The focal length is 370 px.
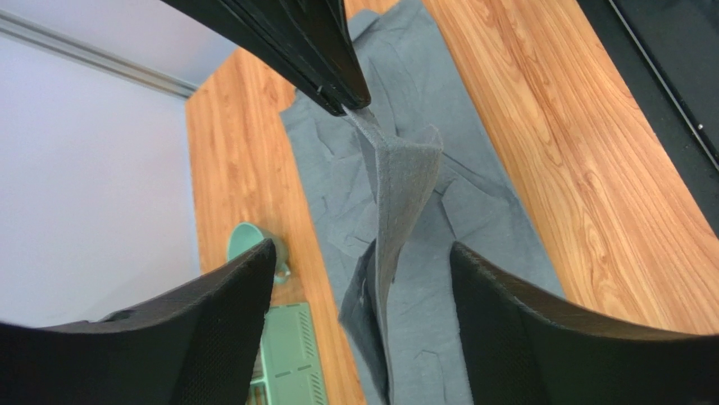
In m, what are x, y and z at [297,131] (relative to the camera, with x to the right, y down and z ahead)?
(-0.102, -0.114, 0.559)

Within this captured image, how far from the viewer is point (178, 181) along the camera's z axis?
29.42 inches

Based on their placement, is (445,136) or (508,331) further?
(445,136)

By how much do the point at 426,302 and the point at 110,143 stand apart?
645mm

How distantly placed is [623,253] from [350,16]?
46.2 centimetres

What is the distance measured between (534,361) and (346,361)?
0.428 meters

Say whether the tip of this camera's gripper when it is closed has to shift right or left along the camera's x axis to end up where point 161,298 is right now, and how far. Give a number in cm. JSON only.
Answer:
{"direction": "left", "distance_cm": 4.9}

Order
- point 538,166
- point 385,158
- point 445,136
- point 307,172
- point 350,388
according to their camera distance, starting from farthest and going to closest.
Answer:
point 307,172
point 350,388
point 445,136
point 538,166
point 385,158

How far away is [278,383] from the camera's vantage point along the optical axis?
429mm

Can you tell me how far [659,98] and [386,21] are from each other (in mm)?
318

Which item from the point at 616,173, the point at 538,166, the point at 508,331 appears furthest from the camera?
the point at 538,166

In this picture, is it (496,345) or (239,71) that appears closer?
(496,345)

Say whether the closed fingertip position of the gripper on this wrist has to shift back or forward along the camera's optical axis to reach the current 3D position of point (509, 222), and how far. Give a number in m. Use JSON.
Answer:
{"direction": "forward", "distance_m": 0.210}

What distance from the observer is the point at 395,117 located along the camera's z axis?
46.2 centimetres

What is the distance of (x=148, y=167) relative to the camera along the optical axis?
710 millimetres

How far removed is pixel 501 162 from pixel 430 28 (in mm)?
192

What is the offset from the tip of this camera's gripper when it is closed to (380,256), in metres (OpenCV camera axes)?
(0.007, 0.001, -0.007)

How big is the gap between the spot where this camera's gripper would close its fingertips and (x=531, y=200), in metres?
0.264

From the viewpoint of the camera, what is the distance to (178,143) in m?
0.781

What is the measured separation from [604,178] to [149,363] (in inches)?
14.27

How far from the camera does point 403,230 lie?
0.534 feet

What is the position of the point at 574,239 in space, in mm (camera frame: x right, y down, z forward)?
(190, 31, 328)

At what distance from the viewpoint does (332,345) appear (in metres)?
0.482

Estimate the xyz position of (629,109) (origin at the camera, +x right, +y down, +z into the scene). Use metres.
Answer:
(0.231, -0.084, 0.315)

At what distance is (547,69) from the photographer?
36.0 cm

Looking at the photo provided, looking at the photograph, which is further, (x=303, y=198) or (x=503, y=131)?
(x=303, y=198)

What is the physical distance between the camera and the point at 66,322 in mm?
530
